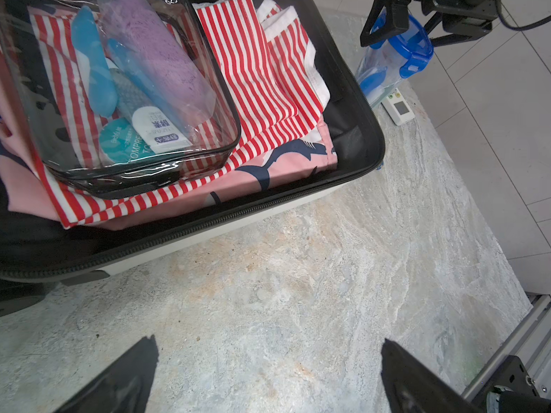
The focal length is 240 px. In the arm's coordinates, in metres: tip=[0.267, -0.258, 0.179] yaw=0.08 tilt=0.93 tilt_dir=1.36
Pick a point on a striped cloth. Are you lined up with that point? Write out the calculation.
Striped cloth: pixel (263, 54)
Where the gripper would land if lowered straight down: (203, 336)
Gap right in the image ≈ 0.025 m
Gap up in the image ≈ 0.278 m
Image right, in the arm's axes = (cos(yaw), sin(yaw)) = (cos(0.08), sin(0.08)) = (0.997, 0.080)
Image up, in the arm's axes = (-sin(yaw), cos(yaw)) = (-0.080, 0.997)
Move = gap right × image right + gap up × image up = 0.025 × (0.997, 0.080) + 0.278 × (-0.080, 0.997) = (0.003, 0.279) m
New position = tip + move = (0.267, -0.258) + (0.003, 0.279) = (0.270, 0.021) m
Length of the move = √(0.003² + 0.279²) = 0.279 m
Lined up (within 0.02 m)? 0.279 ≥ 0.02, so no
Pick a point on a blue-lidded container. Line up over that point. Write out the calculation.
Blue-lidded container: pixel (399, 56)
Where the gripper would land if lowered straight down: (203, 336)
Gap right in the image ≈ 0.192 m
Gap up in the image ≈ 0.298 m
Image right, in the arm's axes = (cos(yaw), sin(yaw)) = (cos(0.08), sin(0.08)) = (0.997, 0.080)
Image up, in the arm's axes = (-sin(yaw), cos(yaw)) = (-0.080, 0.997)
Move = gap right × image right + gap up × image up = 0.192 × (0.997, 0.080) + 0.298 × (-0.080, 0.997) = (0.168, 0.312) m
New position = tip + move = (0.267, -0.258) + (0.168, 0.312) = (0.435, 0.054) m
Length of the move = √(0.168² + 0.312²) = 0.354 m
Already lined up (within 0.02 m)? 0.354 ≥ 0.02, so no
